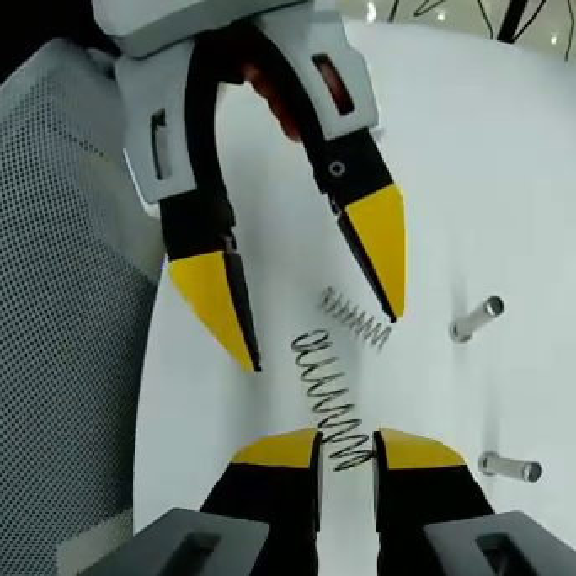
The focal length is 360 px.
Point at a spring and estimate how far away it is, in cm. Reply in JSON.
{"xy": [368, 329], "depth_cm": 23.5}
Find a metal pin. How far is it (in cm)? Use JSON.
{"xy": [492, 307], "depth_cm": 18.2}
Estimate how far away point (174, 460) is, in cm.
19.5
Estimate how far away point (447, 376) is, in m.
0.223
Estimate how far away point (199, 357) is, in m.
0.224
